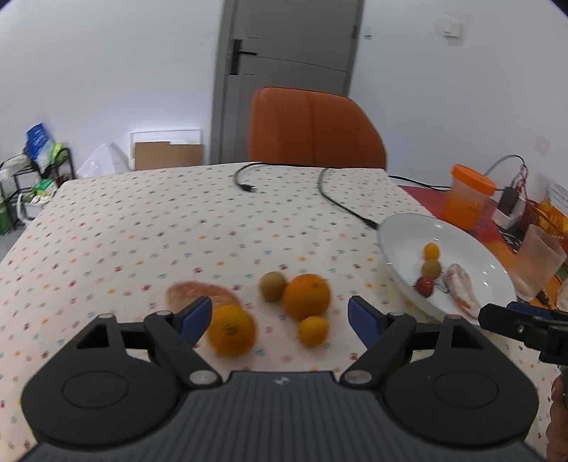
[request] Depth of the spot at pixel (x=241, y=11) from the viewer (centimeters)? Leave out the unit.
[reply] 112.1
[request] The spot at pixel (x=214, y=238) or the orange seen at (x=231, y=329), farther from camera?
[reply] spot at pixel (x=214, y=238)
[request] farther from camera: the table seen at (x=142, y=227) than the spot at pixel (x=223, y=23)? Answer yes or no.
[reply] no
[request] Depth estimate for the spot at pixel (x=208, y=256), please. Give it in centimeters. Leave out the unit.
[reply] 28.1
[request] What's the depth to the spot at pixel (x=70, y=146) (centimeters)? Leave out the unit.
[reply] 127.7
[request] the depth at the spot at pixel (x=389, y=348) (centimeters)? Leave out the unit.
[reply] 7.3
